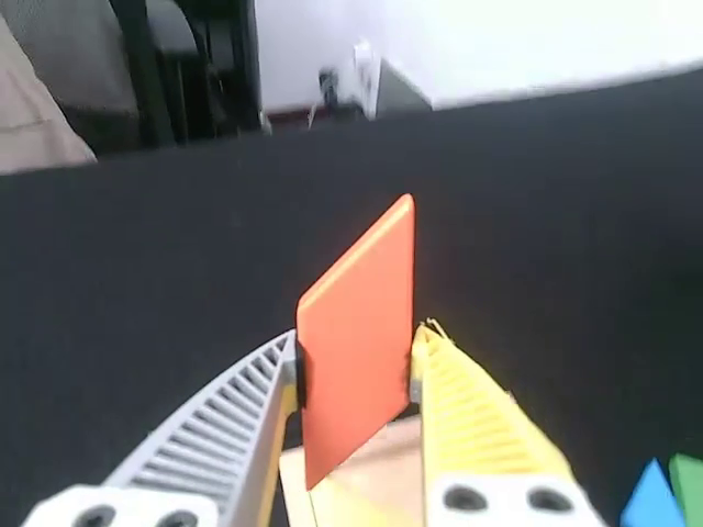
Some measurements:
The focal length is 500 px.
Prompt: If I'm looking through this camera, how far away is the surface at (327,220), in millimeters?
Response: 355 millimeters.

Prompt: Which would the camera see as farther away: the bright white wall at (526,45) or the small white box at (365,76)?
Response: The small white box.

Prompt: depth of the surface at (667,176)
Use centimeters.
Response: 41.9 centimeters.

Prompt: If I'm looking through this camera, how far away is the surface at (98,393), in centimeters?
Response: 25.3 centimeters.

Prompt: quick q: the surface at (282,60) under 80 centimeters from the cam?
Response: No.

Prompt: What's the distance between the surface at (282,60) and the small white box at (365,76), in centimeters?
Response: 27.1 centimeters.

